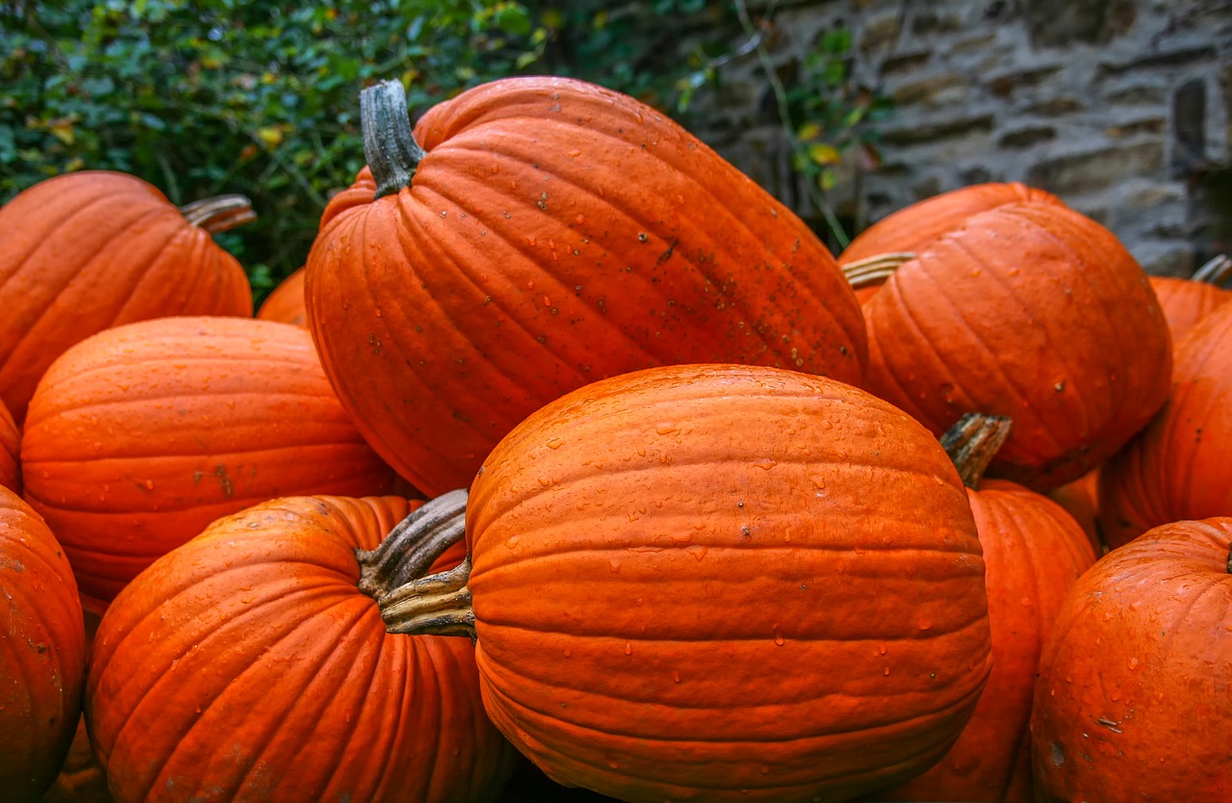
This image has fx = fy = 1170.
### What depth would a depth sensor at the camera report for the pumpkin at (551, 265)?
Approx. 66.0 centimeters

